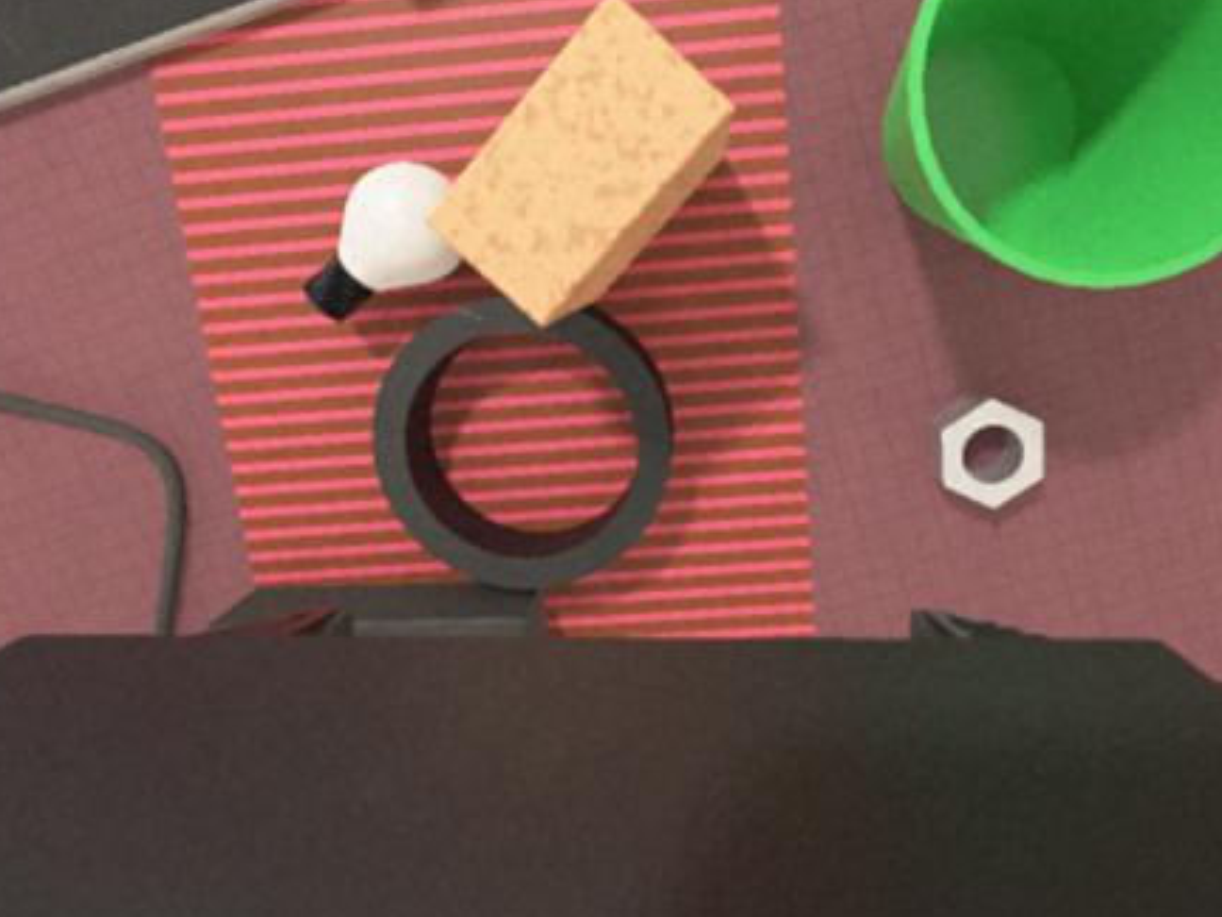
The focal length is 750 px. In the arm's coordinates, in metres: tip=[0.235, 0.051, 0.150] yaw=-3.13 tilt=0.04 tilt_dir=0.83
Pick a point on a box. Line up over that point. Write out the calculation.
Box: at (586, 165)
Going straight down, the gripper lands at: (661, 476)
Gap right in the image ≈ -0.012 m
Gap up in the image ≈ 0.090 m
Image right, in the arm's axes = (cos(yaw), sin(yaw)) = (cos(-3.13), sin(-3.13)) = (-1.000, -0.012)
Image up, in the arm's axes = (-sin(yaw), cos(yaw)) = (0.012, -1.000)
Move = gap right * image right + gap up * image up = -0.012 * (-1.000, -0.012) + 0.090 * (0.012, -1.000) = (0.013, -0.090) m
Goal = tip + move = (0.235, 0.051) + (0.013, -0.090) = (0.248, -0.039) m
Distance to move = sqrt(0.013^2 + (-0.090)^2) = 0.091 m
Lined up before the move (within 0.02 m)? 0.091 >= 0.02, so no
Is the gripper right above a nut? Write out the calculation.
Nut: at (1008, 462)
Going straight down, the gripper lands at: (661, 476)
Gap right in the image ≈ 0.117 m
Gap up in the image ≈ 0.002 m
Image right, in the arm's axes = (cos(yaw), sin(yaw)) = (cos(-3.13), sin(-3.13)) = (-1.000, -0.012)
Image up, in the arm's axes = (-sin(yaw), cos(yaw)) = (0.012, -1.000)
Move = gap right * image right + gap up * image up = 0.117 * (-1.000, -0.012) + 0.002 * (0.012, -1.000) = (-0.117, -0.003) m
Goal = tip + move = (0.235, 0.051) + (-0.117, -0.003) = (0.118, 0.048) m
Distance to move = sqrt((-0.117)^2 + (-0.003)^2) = 0.117 m
Lined up (within 0.02 m)? 0.117 >= 0.02, so no
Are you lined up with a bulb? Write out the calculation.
Bulb: at (383, 241)
Going straight down, the gripper lands at: (661, 476)
Gap right in the image ≈ -0.080 m
Gap up in the image ≈ 0.074 m
Image right, in the arm's axes = (cos(yaw), sin(yaw)) = (cos(-3.13), sin(-3.13)) = (-1.000, -0.012)
Image up, in the arm's axes = (-sin(yaw), cos(yaw)) = (0.012, -1.000)
Move = gap right * image right + gap up * image up = -0.080 * (-1.000, -0.012) + 0.074 * (0.012, -1.000) = (0.081, -0.073) m
Goal = tip + move = (0.235, 0.051) + (0.081, -0.073) = (0.316, -0.022) m
Distance to move = sqrt(0.081^2 + (-0.073)^2) = 0.109 m
Lined up (within 0.02 m)? 0.109 >= 0.02, so no
